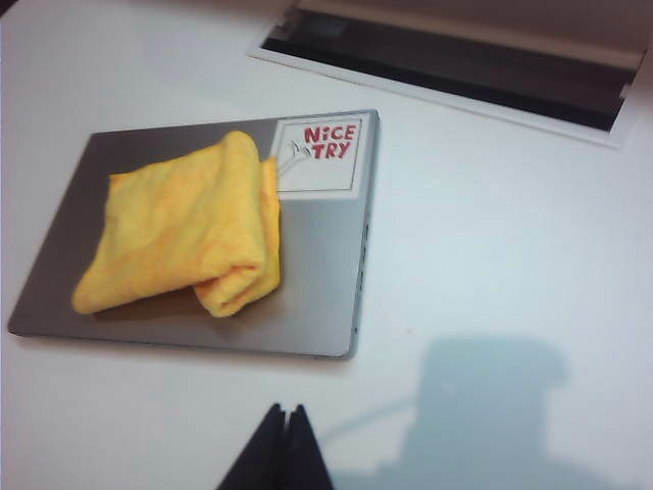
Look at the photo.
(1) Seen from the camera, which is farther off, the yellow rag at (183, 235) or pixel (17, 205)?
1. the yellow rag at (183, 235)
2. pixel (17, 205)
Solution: 2
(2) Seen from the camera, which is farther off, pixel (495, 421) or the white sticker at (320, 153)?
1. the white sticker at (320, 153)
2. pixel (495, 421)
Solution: 1
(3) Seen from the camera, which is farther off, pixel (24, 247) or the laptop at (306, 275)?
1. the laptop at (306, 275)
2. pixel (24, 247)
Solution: 2
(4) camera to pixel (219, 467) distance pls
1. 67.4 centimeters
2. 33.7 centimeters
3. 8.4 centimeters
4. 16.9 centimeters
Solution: 2
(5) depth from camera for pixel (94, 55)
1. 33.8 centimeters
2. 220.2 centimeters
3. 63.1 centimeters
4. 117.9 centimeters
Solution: 3
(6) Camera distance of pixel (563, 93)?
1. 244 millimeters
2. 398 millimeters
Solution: 2
